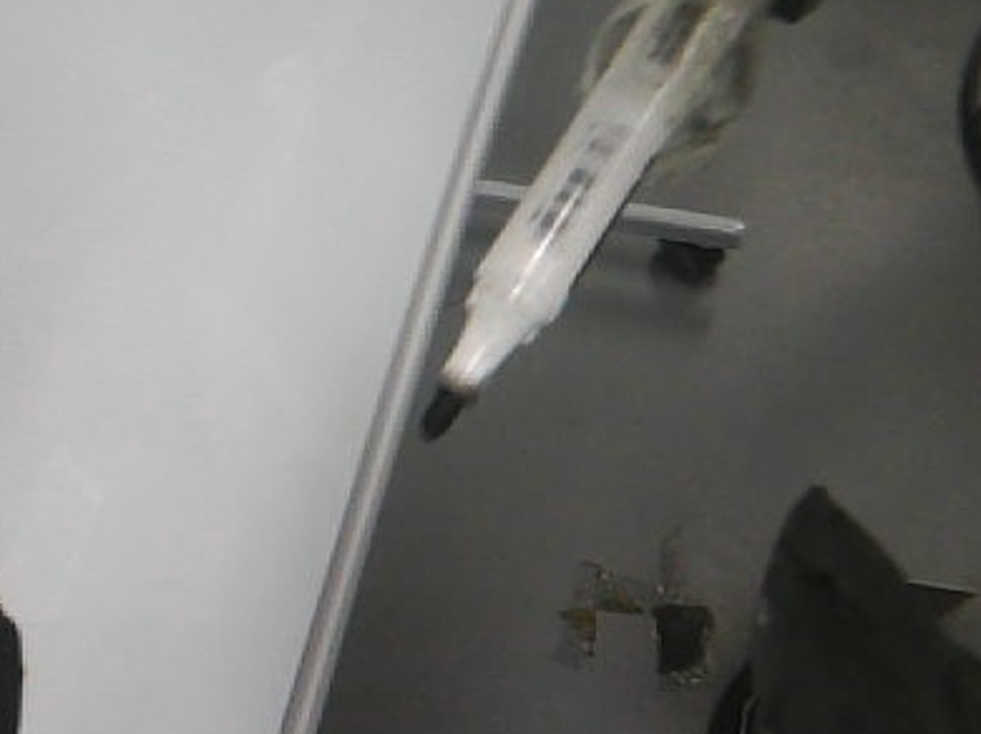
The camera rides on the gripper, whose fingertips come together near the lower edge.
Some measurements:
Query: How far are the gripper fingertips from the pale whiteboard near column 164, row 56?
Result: Roughly 33.9cm.
